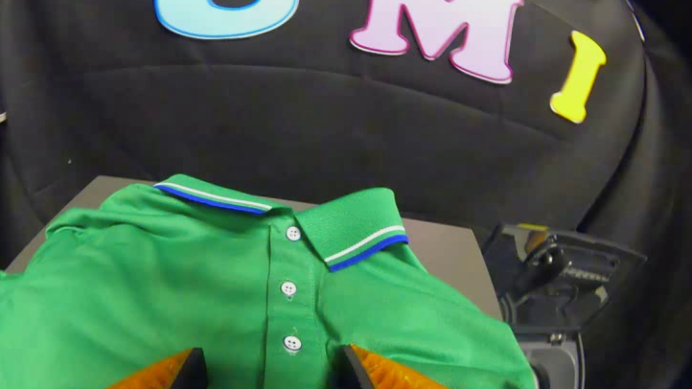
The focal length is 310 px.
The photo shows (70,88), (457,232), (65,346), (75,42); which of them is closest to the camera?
(65,346)

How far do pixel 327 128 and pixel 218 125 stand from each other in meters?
0.235

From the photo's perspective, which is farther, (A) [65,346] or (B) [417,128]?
(B) [417,128]

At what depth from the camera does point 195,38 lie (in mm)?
495

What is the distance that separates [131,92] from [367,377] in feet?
2.352

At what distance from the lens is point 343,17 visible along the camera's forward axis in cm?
52.2

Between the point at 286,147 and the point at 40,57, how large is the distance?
0.679 m

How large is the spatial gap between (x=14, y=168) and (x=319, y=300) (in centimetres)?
94.5

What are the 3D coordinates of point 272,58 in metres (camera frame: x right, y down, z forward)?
(-0.126, -0.311, 0.556)

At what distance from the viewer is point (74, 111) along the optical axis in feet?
1.698

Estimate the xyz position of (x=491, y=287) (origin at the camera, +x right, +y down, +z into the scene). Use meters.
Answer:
(0.122, 0.080, 0.226)

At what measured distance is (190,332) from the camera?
0.388 feet

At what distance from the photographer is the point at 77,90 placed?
48.7cm

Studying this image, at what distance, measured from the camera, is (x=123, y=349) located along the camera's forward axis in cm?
9.8

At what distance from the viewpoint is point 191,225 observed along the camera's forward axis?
0.564ft

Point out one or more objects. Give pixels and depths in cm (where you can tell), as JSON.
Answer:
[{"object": "washing machine", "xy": [554, 294]}, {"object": "small grey table", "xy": [449, 252], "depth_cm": 25.0}]

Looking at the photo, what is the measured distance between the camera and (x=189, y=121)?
0.604m

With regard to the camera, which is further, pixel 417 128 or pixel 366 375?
pixel 417 128
